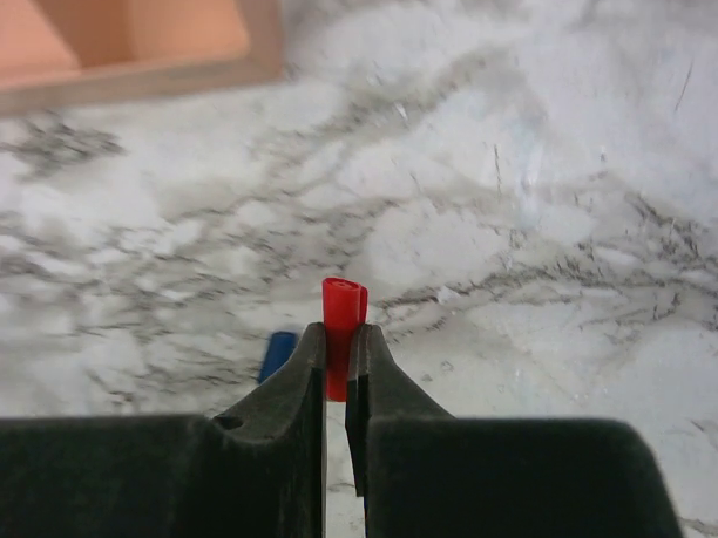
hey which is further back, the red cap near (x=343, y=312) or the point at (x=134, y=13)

The point at (x=134, y=13), it's more distant.

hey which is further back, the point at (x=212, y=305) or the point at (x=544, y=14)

The point at (x=212, y=305), it's more distant.

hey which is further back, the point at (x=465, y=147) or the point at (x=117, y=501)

The point at (x=465, y=147), it's more distant.

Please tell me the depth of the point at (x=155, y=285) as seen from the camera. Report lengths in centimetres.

Roughly 25.9 cm.

